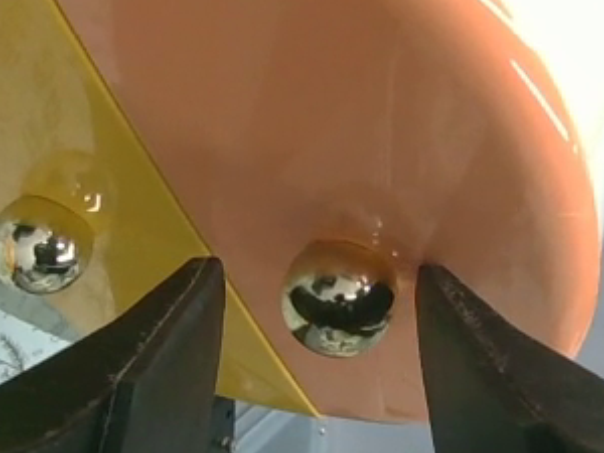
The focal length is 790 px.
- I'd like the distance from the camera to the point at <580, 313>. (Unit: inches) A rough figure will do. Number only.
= 6
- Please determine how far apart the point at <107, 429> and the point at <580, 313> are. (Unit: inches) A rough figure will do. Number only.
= 4
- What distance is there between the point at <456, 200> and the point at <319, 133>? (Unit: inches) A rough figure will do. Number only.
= 1
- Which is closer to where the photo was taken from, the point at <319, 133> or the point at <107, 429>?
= point at <107, 429>
